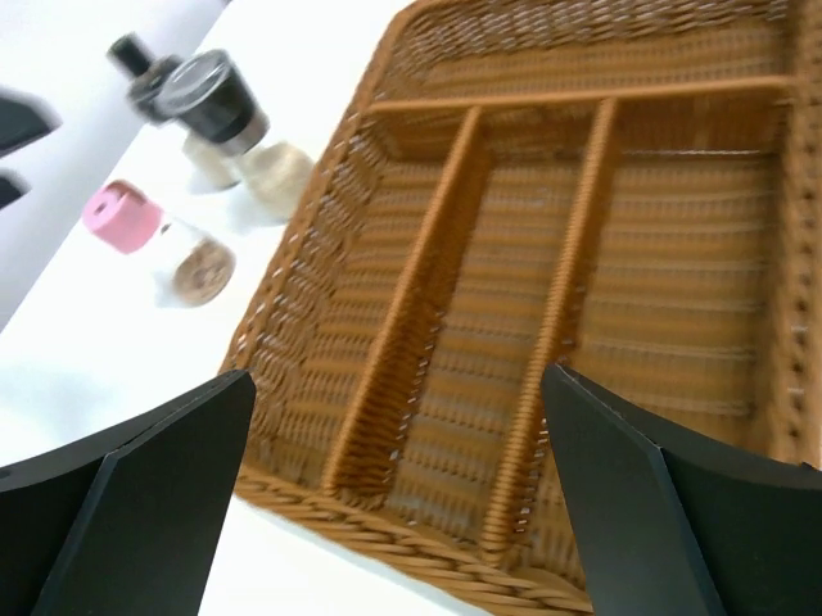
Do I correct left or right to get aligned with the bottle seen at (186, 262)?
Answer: left
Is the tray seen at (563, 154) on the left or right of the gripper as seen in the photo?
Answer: right
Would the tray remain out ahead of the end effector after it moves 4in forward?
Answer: yep
